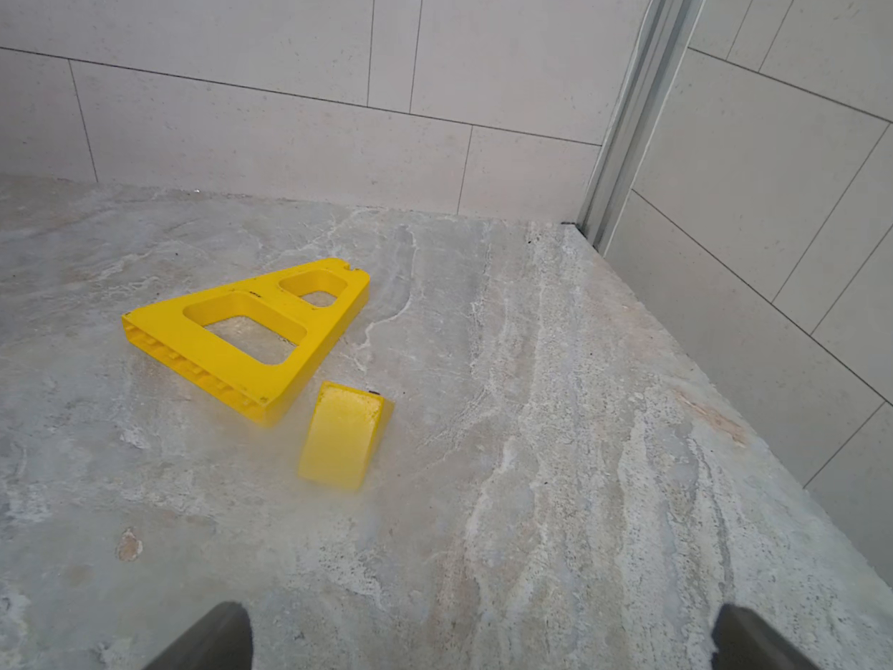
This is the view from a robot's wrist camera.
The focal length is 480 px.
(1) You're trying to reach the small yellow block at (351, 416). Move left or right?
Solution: Left.
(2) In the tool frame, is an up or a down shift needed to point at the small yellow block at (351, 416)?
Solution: Down.
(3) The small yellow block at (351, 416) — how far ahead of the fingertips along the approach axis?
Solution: ~12.0 centimeters.
